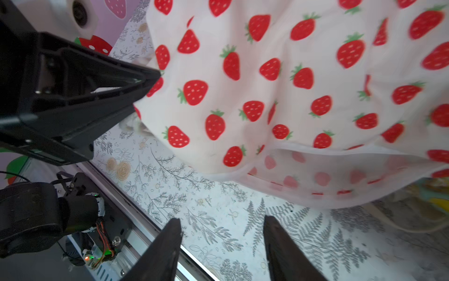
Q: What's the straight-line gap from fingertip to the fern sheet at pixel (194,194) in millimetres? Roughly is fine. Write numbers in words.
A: One hundred ninety-nine millimetres.
